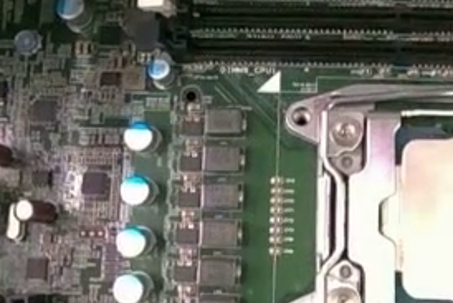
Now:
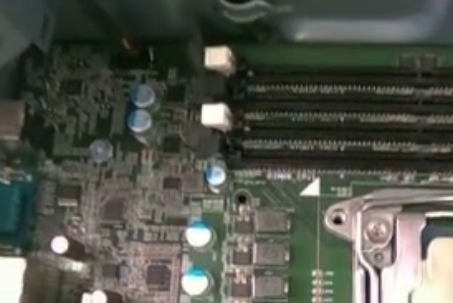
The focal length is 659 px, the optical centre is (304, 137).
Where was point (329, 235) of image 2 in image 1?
[291, 138]
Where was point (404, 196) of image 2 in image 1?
[377, 92]
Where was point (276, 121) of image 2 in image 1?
[231, 6]
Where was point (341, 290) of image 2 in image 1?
[303, 199]
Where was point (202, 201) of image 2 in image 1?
[145, 98]
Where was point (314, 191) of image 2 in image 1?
[275, 87]
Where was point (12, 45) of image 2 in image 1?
out of view
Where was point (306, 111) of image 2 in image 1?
out of view
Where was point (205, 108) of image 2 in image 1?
out of view
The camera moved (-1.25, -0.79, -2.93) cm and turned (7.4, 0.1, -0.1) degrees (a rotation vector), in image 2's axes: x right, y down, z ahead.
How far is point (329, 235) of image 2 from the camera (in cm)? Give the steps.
Match in image 1: (291, 138)
Lens distortion: small
With the camera's turn undone = (291, 138) rotated by (-7.4, -0.1, 0.1) degrees = (290, 224)
Disparity in x = 290 - 329 = -39 px
Pixels from centre = 290 - 304 = -14 px
Depth = (focal length * move right - pixels from centre * move ahead) / disparity = (659 * (-1.25) - (-14) * (-2.93)) / (-39) = (-823.75 - 41.02) / (-39) = -864.77 / (-39) = 22.2 cm
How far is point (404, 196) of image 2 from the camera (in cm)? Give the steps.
Match in image 1: (377, 92)
Lens distortion: small
With the camera's turn undone = (377, 92) rotated by (-7.4, -0.1, 0.1) degrees = (376, 177)
Disparity in x = 376 - 404 = -28 px
Pixels from centre = 376 - 304 = 72 px
Depth = (focal length * move right - pixels from centre * move ahead) / disparity = (659 * (-1.25) - 72 * (-2.93)) / (-28) = (-823.75 - (-210.96)) / (-28) = -612.79 / (-28) = 21.9 cm
